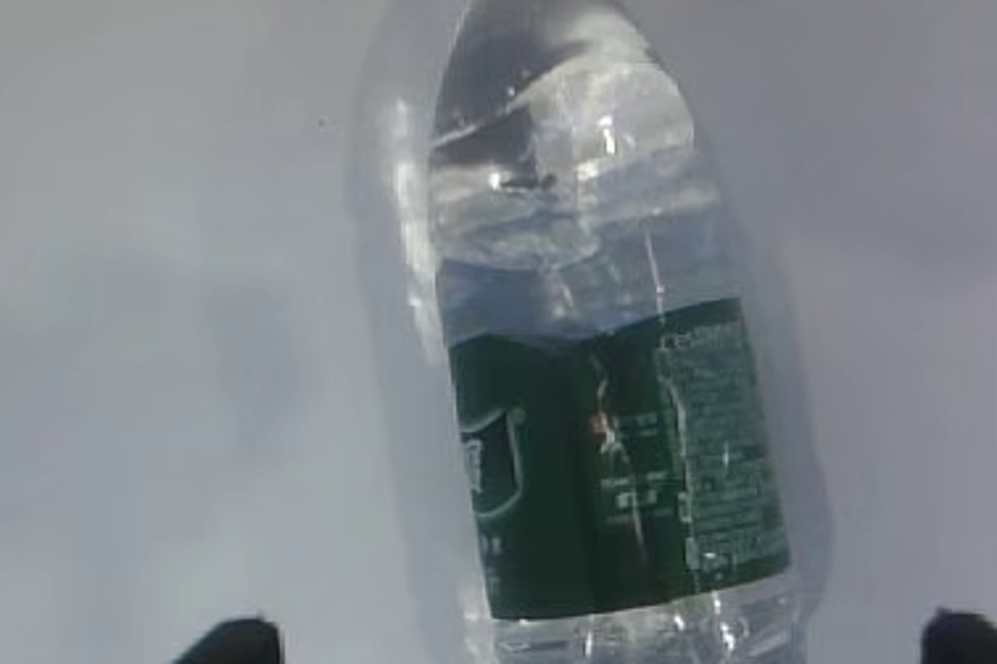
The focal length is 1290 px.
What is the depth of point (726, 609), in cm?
23.3
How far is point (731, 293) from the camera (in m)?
0.25
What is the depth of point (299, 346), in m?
0.29
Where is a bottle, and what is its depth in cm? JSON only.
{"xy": [634, 544], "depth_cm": 23.0}
